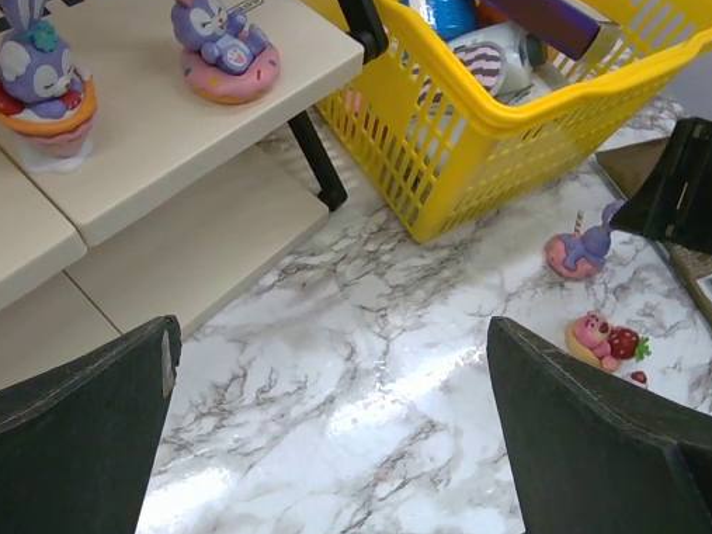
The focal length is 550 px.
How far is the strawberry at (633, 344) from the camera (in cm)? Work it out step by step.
Physical size ≈ 3.5 cm
Edge pixels: (610, 344), (648, 344)
Apparent size = 648 - 610 = 38 px
Distance = focal length * physical size / apparent size = 550 * 3.5 / 38 = 50.7 cm
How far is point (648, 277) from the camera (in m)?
0.629
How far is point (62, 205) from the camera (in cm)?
29.3
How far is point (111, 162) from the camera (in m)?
0.311
